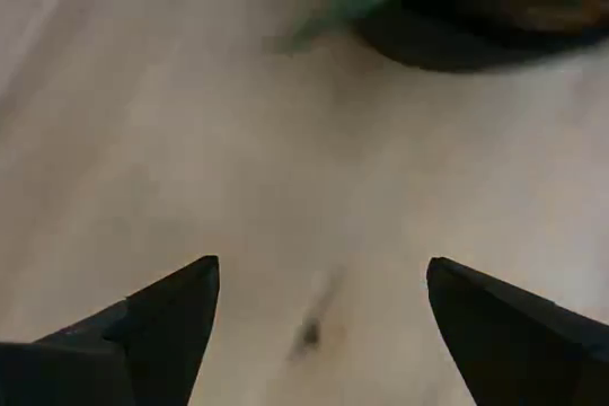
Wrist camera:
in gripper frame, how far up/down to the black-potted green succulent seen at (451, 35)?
up by 6.9 centimeters
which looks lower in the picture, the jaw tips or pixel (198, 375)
pixel (198, 375)
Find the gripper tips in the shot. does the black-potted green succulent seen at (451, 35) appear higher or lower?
higher
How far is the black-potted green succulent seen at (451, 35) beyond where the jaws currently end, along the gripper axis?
about 5.0 centimeters
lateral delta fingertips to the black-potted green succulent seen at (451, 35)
right by 5.3 centimeters
